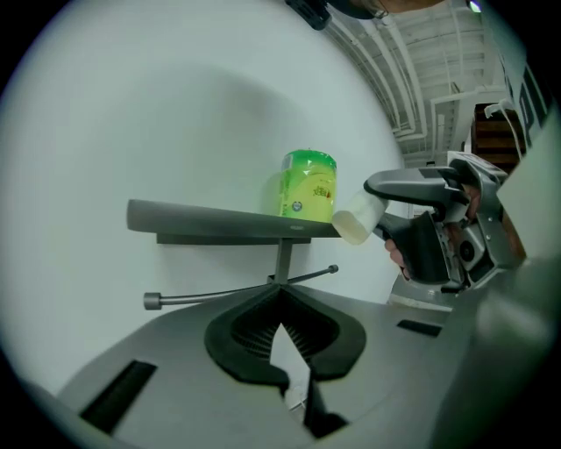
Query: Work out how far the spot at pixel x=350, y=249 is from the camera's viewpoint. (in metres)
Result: 0.394 m.
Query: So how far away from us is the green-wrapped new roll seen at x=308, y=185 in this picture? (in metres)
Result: It's roughly 0.168 m from the lens.
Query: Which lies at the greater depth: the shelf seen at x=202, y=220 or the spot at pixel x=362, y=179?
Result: The spot at pixel x=362, y=179 is further.
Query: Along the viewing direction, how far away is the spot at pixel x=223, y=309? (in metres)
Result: Its depth is about 0.064 m.
